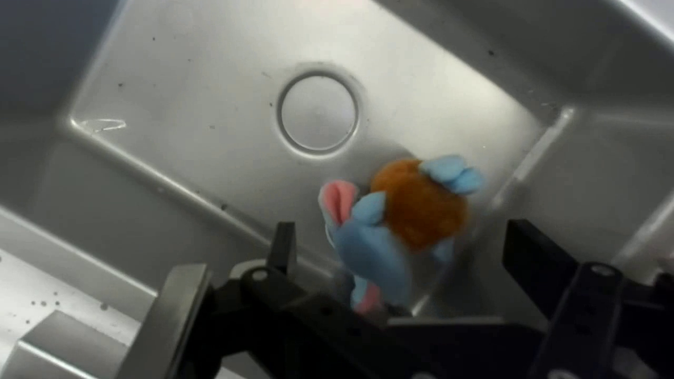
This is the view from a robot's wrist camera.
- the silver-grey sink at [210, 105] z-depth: 195 mm.
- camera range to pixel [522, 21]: 160 mm.
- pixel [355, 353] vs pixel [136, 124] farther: Pixel [136, 124].
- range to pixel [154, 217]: 183 mm.
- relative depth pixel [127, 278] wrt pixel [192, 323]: 57 mm.
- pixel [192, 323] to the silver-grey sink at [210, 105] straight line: 130 mm.
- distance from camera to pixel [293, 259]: 139 mm.
